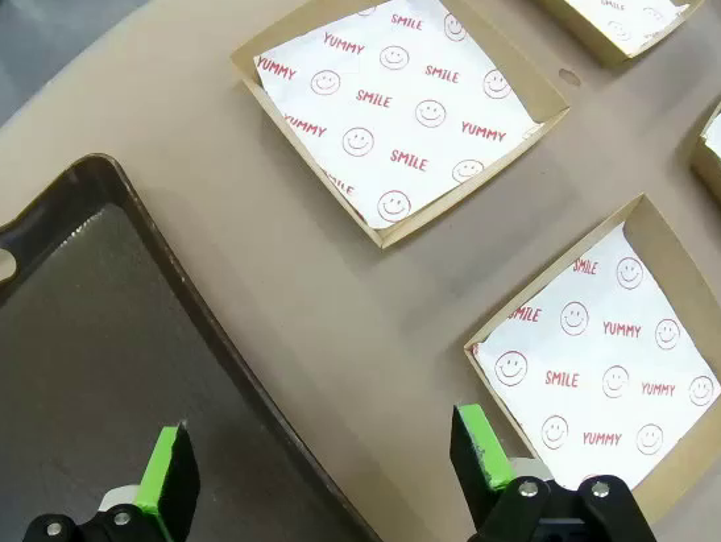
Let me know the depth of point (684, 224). about 24.7 centimetres
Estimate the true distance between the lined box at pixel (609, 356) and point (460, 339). about 8.7 centimetres
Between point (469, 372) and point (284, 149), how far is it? about 16.0 centimetres
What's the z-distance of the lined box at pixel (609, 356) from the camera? about 23.8 centimetres
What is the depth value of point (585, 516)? about 8.2 centimetres
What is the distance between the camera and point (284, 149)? about 26.5 centimetres
